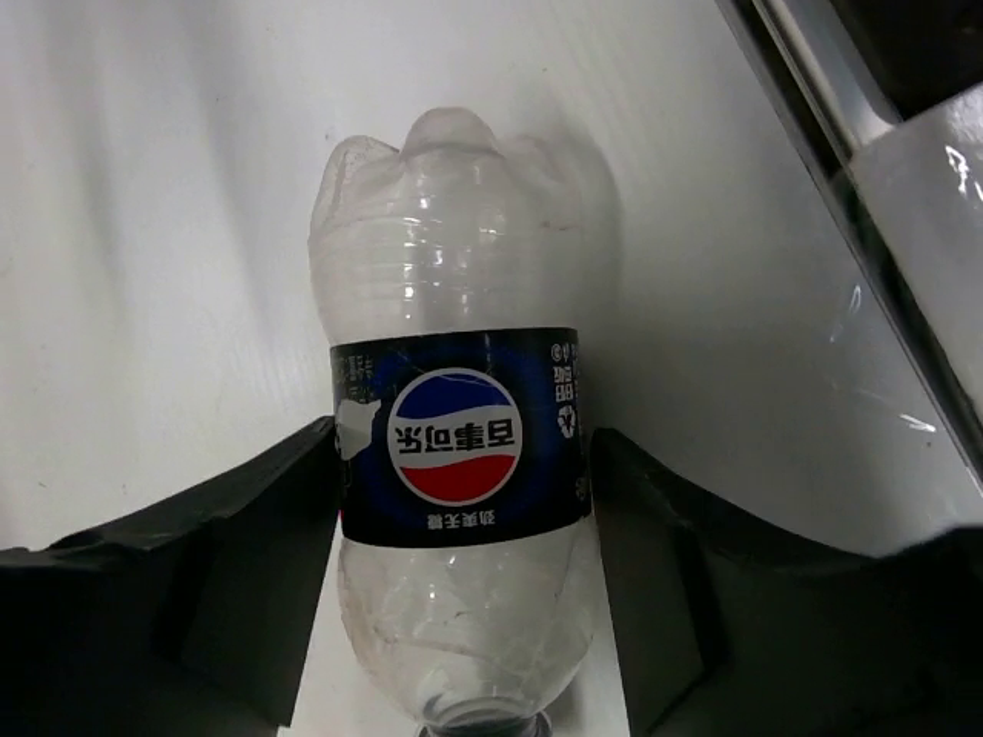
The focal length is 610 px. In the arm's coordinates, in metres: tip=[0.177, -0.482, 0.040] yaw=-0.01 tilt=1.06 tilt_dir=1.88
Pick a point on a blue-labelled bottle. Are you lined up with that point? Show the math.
Blue-labelled bottle: at (461, 309)
Where the gripper would land, going straight down: (466, 441)
Gap right in the picture ~ 0.016 m
Gap up in the picture ~ 0.026 m
Picture right, in the arm's axes = (cos(yaw), sin(yaw)) = (cos(-0.01), sin(-0.01)) = (1.000, -0.010)
Picture up, in the arm's axes = (-sin(yaw), cos(yaw)) = (0.010, 1.000)
Move = gap right * picture right + gap up * picture up = 0.016 * (1.000, -0.010) + 0.026 * (0.010, 1.000) = (0.016, 0.026) m
New position = tip + move = (0.177, -0.482) + (0.016, 0.026) = (0.193, -0.456) m
Length of the move = sqrt(0.016**2 + 0.026**2) = 0.031 m
Lined up (within 0.02 m)? 0.031 >= 0.02, so no
